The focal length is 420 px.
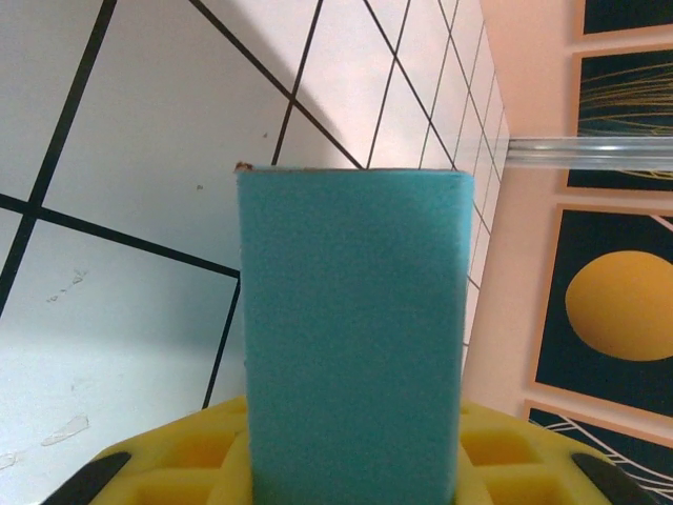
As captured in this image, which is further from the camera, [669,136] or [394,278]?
[669,136]

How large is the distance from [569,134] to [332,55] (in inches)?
24.75

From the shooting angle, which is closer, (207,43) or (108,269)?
(108,269)

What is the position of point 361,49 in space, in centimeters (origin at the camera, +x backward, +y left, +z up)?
(-28.1, -1.8, 13.9)

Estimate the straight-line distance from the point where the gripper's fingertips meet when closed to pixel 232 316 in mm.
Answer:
129

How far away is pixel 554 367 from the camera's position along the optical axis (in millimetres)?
685

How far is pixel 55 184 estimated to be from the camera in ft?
0.437

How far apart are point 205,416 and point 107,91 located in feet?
0.403

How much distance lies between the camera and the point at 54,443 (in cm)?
14.4

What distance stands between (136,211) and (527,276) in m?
0.717

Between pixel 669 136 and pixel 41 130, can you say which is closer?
pixel 41 130

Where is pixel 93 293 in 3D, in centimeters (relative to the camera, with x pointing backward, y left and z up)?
(-14.9, 8.7, -1.4)

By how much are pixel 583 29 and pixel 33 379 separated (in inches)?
24.65

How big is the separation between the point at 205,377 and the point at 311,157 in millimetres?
137

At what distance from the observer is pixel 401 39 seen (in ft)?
1.085

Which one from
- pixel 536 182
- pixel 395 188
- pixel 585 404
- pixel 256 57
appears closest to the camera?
pixel 395 188

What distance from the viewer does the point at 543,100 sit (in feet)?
2.129

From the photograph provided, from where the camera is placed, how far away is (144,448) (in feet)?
0.211

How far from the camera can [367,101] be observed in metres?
0.300

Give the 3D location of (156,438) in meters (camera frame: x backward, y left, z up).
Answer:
(-0.068, 0.029, -0.030)

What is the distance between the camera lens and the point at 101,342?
15.4 centimetres

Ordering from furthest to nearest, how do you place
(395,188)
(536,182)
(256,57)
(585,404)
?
1. (536,182)
2. (585,404)
3. (256,57)
4. (395,188)

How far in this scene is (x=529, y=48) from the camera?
550mm

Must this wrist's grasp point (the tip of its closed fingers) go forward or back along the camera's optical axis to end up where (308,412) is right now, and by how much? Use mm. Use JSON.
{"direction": "back", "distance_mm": 36}

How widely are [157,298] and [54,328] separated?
4.0 cm

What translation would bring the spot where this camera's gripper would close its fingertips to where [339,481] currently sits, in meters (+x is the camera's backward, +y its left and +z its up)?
(0.035, 0.001, 0.002)

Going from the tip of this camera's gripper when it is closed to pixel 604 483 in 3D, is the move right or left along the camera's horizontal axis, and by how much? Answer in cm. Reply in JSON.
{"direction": "right", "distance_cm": 3.5}
